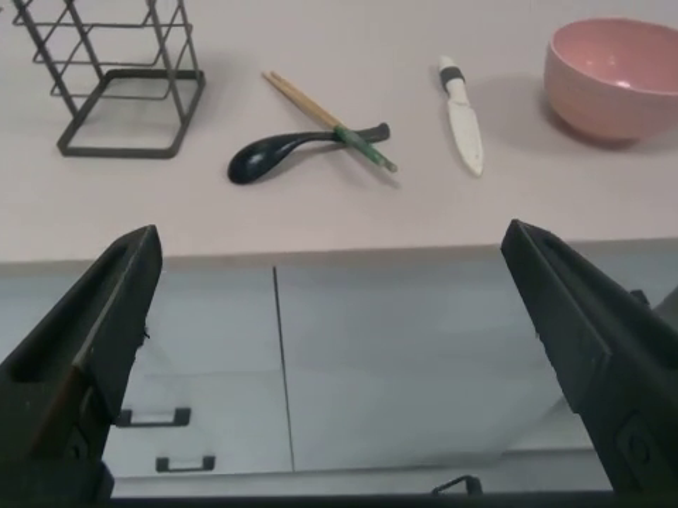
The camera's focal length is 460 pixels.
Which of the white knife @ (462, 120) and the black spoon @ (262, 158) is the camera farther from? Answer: the white knife
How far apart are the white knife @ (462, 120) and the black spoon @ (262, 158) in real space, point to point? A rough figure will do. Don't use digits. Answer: twenty centimetres
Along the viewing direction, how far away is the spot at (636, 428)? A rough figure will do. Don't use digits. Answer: eight centimetres
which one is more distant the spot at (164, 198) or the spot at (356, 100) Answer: the spot at (356, 100)
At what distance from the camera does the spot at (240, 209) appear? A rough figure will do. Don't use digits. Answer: thirty-seven centimetres
